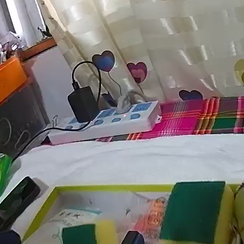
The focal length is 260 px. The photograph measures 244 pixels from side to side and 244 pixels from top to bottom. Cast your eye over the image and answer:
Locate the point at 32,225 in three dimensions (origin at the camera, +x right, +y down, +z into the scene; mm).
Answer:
(-116, 116, 283)

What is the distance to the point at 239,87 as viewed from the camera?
45.5 centimetres

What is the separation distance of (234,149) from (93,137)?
28.5 cm

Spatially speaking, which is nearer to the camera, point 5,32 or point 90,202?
point 90,202

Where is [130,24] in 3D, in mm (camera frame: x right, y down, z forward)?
(6, -195, 494)

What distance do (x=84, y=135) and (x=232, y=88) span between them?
12.01 inches

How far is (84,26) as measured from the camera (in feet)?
1.594

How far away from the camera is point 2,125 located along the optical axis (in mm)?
622

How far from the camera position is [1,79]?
1.865ft

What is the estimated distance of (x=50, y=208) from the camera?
1.023 feet

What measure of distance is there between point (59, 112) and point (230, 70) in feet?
1.539

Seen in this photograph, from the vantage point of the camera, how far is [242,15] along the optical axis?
378mm

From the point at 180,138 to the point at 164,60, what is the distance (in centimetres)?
17.2

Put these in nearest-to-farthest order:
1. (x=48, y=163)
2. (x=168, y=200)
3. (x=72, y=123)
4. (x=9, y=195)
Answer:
(x=168, y=200), (x=9, y=195), (x=48, y=163), (x=72, y=123)

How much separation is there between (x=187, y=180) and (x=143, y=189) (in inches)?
2.58

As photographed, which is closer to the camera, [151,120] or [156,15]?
[156,15]

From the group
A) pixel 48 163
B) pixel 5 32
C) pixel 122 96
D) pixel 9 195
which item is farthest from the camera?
pixel 5 32

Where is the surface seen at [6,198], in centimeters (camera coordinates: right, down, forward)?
(-21.4, 12.0, 41.2)

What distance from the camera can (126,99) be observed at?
53.1cm

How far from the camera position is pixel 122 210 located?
10.23 inches

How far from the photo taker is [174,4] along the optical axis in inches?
16.24

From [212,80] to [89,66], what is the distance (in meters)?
0.250
